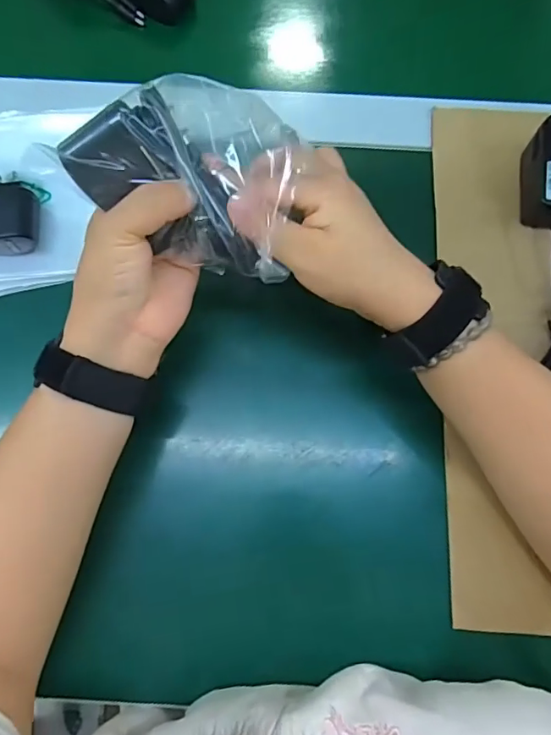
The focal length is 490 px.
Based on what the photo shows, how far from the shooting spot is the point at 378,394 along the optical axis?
0.37 metres

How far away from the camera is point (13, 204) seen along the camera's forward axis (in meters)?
0.35

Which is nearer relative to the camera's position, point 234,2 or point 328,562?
point 328,562

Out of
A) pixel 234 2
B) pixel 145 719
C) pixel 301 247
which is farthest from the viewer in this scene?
pixel 234 2

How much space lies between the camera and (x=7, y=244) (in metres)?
0.34

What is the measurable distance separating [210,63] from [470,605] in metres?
1.90

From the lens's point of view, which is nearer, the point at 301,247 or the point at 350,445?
the point at 301,247

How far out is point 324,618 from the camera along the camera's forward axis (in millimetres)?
351

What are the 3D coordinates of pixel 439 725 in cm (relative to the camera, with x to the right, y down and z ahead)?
(6.8, 14.8, 21.0)

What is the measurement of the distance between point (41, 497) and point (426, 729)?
0.694 feet

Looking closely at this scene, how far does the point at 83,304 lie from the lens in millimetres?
261

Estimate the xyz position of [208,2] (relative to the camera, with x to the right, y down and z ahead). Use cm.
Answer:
(-22.1, -119.9, 157.9)

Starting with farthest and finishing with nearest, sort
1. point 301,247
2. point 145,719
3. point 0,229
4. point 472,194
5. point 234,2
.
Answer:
1. point 234,2
2. point 472,194
3. point 0,229
4. point 145,719
5. point 301,247

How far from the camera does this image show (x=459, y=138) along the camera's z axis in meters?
0.39

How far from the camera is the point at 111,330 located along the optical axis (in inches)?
10.22

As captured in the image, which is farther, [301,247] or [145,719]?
[145,719]

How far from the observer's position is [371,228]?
10.34 inches

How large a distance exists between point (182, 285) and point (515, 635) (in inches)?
11.95

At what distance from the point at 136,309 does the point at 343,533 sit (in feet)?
0.73

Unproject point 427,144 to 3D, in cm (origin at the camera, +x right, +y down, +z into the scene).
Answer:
(12.7, -18.7, 40.8)

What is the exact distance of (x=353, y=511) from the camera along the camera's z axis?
37.0cm

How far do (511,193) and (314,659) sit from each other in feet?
1.22
